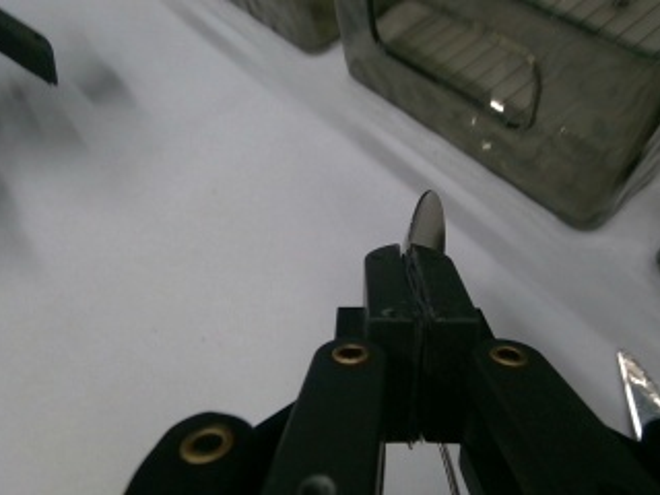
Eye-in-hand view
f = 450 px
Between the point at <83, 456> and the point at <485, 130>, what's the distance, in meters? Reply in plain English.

distance from the point at <83, 456> to the point at <485, 130> is roughly 0.188 m

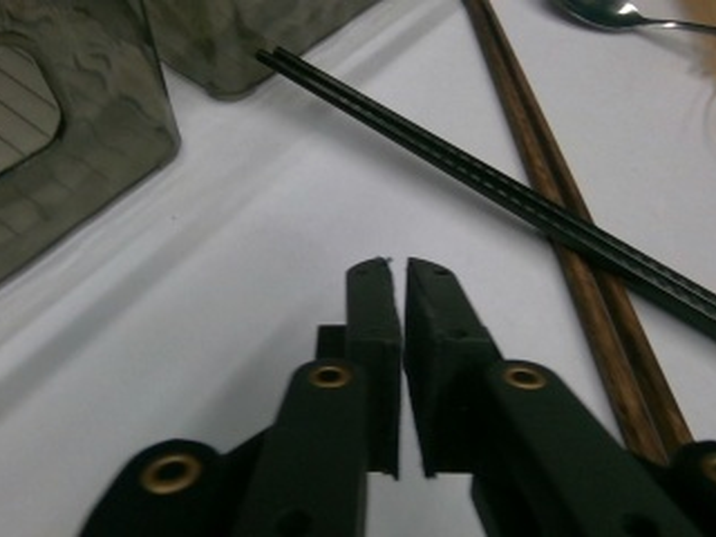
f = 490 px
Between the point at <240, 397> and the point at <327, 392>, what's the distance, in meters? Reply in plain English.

distance from the point at <240, 397> to the point at <327, 392> is roughly 0.073 m

